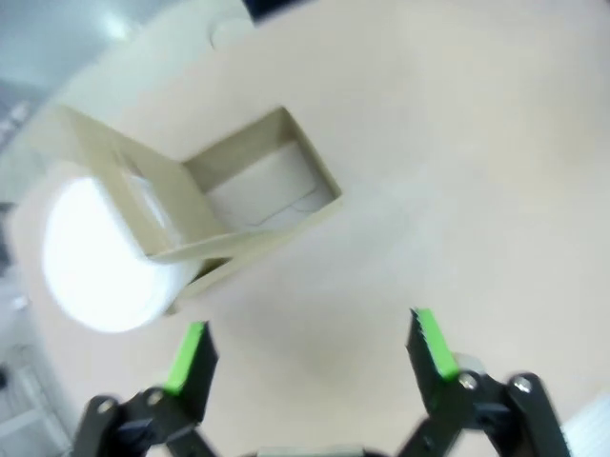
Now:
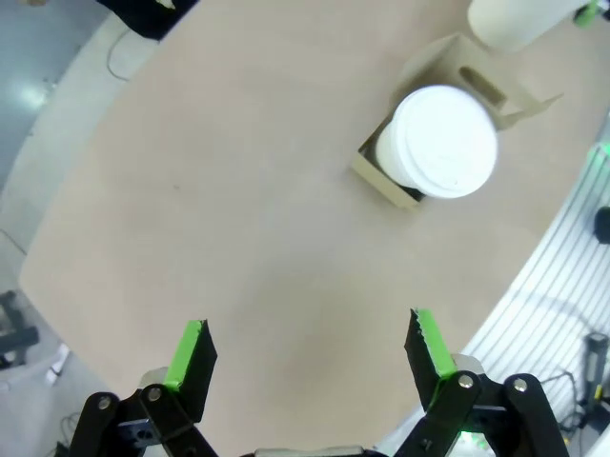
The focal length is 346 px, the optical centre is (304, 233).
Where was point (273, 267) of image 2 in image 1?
[303, 347]
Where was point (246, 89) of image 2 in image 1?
[357, 122]
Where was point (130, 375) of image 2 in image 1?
[87, 381]
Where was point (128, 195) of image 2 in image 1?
hidden
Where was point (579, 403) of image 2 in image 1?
out of view
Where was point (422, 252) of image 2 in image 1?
hidden
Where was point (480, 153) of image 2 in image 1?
out of view
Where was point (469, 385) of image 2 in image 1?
on the gripper
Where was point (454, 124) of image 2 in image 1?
out of view
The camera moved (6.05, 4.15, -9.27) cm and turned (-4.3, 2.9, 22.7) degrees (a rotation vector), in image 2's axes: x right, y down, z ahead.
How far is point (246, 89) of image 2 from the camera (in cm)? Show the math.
In image 1: (357, 122)
Lens distortion: too large to triangulate
Depth by eye: about 42.2 cm
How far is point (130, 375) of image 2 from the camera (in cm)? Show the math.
In image 1: (87, 381)
Lens distortion: too large to triangulate
Depth by eye: about 44.3 cm
